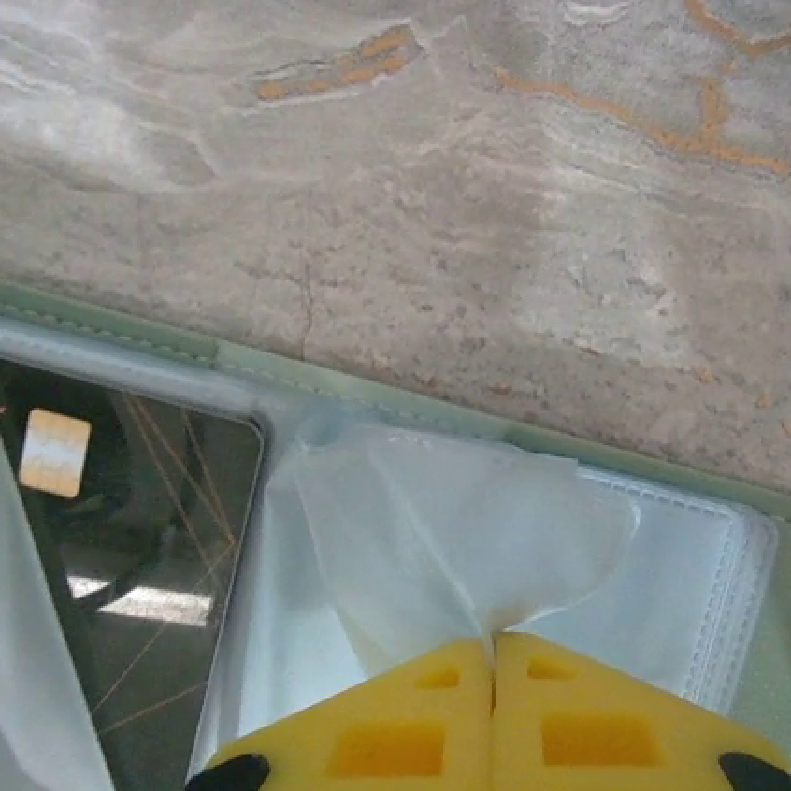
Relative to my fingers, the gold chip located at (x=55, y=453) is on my left.
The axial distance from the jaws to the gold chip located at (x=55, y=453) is 1.7 cm.
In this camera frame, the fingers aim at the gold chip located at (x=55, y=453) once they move up.
